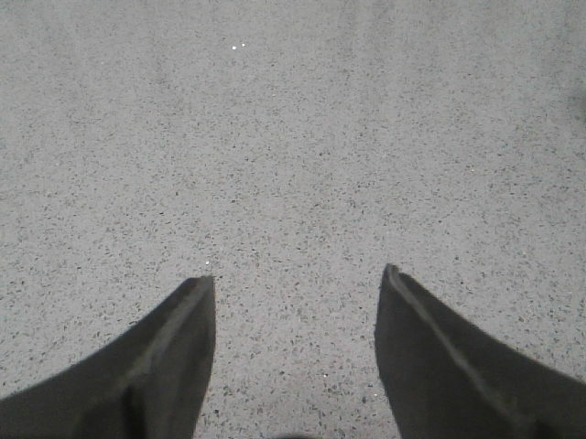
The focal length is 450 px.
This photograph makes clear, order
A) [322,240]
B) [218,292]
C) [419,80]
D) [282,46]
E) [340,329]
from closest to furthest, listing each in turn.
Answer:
[340,329], [218,292], [322,240], [419,80], [282,46]

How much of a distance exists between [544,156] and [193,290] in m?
0.36

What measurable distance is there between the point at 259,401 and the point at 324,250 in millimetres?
112

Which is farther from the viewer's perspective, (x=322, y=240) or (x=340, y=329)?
(x=322, y=240)

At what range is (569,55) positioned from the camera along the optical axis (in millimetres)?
472

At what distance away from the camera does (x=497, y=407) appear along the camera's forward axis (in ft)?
0.22

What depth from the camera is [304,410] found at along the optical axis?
25.8 centimetres

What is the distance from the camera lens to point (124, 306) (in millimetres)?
308

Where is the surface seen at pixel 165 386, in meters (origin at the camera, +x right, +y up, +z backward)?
(-0.024, -0.035, -0.083)

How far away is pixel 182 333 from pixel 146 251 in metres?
0.26

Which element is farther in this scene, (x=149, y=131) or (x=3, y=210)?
(x=149, y=131)

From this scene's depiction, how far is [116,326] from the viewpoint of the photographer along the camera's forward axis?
0.30 meters

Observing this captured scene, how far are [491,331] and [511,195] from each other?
0.12 meters

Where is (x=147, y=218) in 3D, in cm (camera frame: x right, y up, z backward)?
(-11.6, -1.5, -35.8)

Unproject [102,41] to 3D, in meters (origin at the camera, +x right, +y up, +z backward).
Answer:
(-0.228, 0.188, -0.539)

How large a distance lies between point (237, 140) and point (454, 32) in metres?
0.29

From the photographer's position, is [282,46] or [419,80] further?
[282,46]

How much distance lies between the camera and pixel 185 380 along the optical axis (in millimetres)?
94

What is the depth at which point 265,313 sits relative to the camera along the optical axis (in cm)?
29.9

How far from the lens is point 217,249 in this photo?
33.4 cm

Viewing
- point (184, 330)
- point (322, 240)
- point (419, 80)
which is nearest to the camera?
point (184, 330)

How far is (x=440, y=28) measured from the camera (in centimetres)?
51.7

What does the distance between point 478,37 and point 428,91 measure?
119 millimetres
